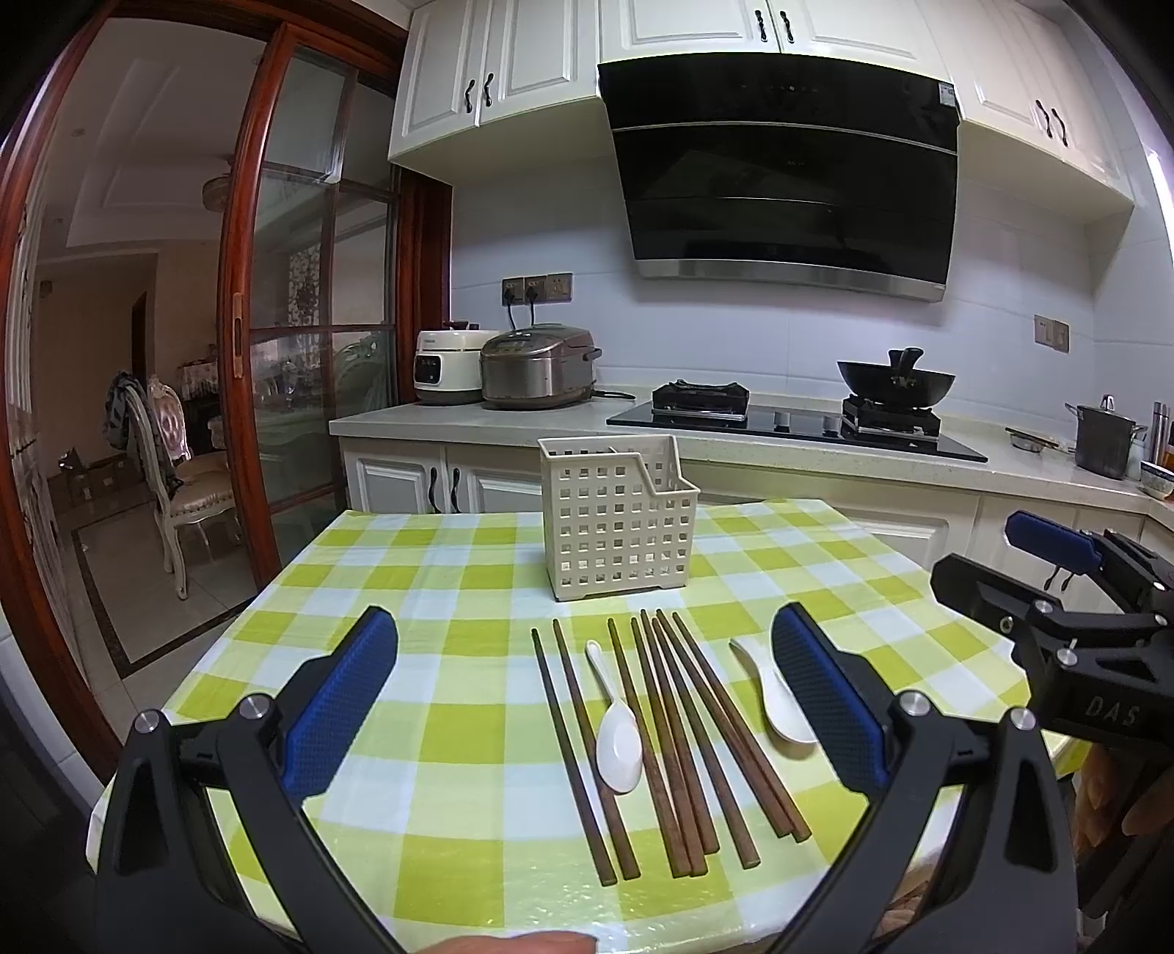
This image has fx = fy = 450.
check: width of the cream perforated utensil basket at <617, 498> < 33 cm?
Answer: Yep.
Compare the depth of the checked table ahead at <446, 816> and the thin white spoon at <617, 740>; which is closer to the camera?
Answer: checked table ahead
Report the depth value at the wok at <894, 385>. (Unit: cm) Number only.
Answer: 77.4
